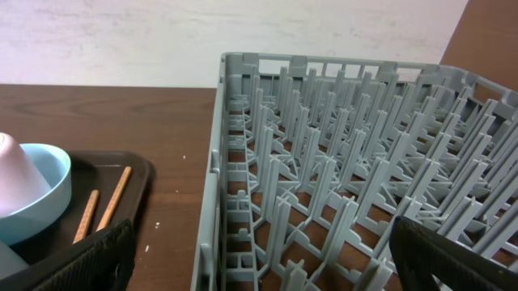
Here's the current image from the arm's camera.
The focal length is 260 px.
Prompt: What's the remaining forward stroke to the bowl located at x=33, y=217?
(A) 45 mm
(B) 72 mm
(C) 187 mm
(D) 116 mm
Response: D

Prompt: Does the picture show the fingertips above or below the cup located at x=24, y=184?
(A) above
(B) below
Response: B

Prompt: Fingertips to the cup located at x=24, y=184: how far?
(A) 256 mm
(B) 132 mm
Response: A

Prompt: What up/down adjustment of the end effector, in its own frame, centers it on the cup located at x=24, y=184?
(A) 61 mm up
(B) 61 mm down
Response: B

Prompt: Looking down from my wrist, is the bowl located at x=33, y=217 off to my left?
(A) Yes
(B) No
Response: A

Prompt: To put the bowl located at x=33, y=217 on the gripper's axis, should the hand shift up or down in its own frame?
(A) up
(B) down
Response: B

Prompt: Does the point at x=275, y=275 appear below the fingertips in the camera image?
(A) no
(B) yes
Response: B

